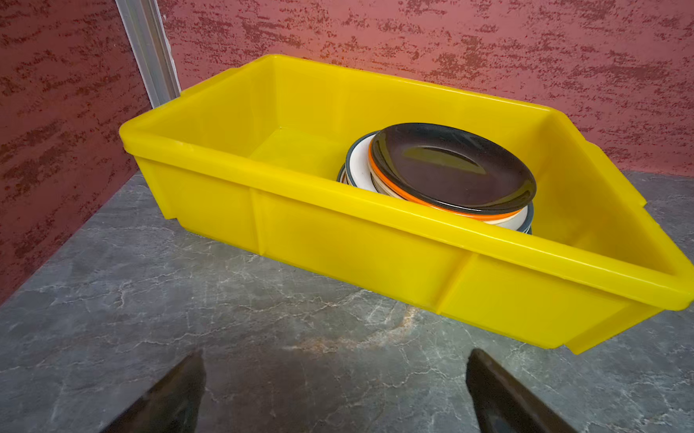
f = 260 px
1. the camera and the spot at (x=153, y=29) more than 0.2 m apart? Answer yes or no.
Yes.
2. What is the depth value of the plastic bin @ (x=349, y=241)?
0.190 m.
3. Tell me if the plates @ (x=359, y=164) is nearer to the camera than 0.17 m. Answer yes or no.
No.
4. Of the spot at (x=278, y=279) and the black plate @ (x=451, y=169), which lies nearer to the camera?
The spot at (x=278, y=279).
